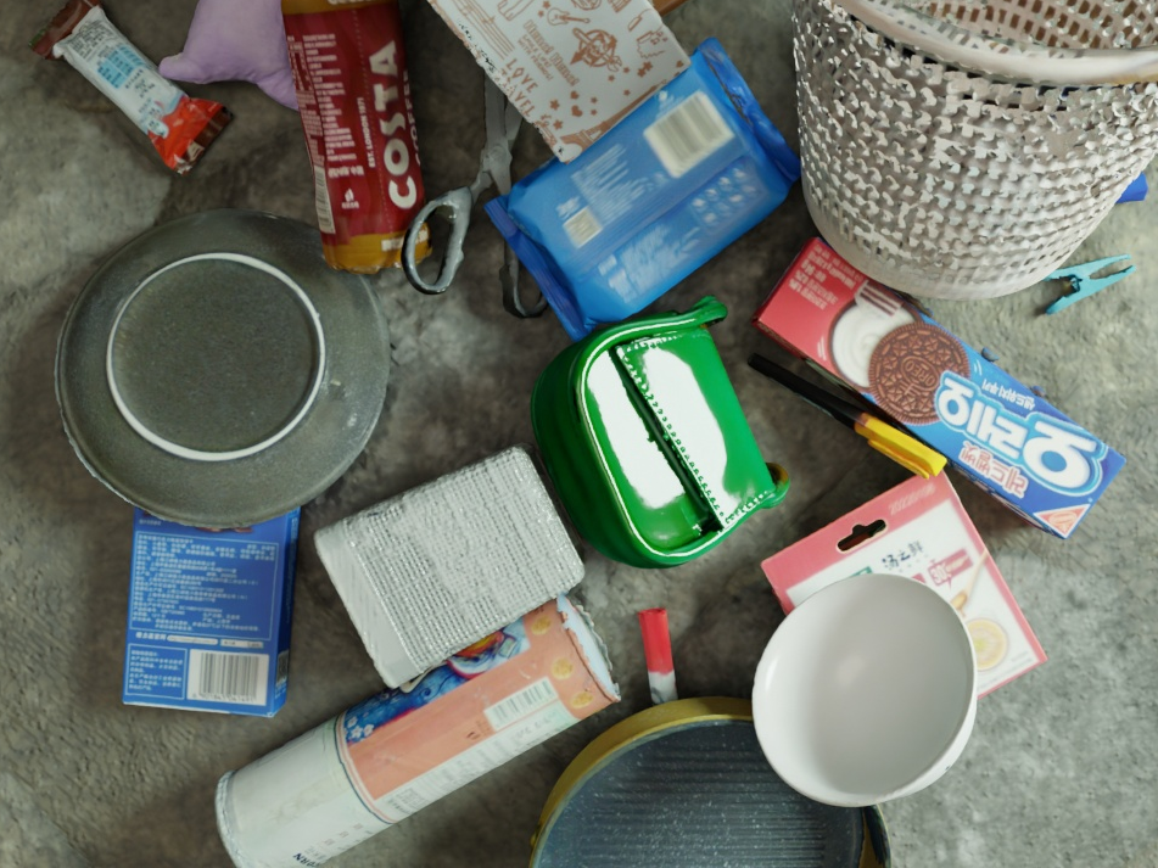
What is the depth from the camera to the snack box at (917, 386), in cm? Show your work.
Edges: (782, 275), (1096, 499)
Real size across the view ≈ 21.0 cm
Size in the image = √((1096 - 782)² + (499 - 275)²) = 386 px
Focal length ≈ 1120 px
Distance from the camera = focal length · real size / size in the image = 1120 · 21.0 / 386 = 60.9 cm
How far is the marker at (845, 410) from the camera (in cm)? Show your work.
Edges: (749, 356), (941, 472)
Real size across the view ≈ 12.2 cm
Size in the image = √((941 - 749)² + (472 - 356)²) = 224 px
Distance from the camera = focal length · real size / size in the image = 1120 · 12.2 / 224 = 61.0 cm
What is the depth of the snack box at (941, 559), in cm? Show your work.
Edges: (874, 497), (986, 695)
Real size across the view ≈ 12.7 cm
Size in the image = √((986 - 874)² + (695 - 497)²) = 227 px
Distance from the camera = focal length · real size / size in the image = 1120 · 12.7 / 227 = 62.7 cm
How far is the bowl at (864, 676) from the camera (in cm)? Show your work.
Edges: (865, 573), (865, 807)
Real size across the view ≈ 11.8 cm
Size in the image = 807 - 573 = 234 px
Distance from the camera = focal length · real size / size in the image = 1120 · 11.8 / 234 = 56.5 cm
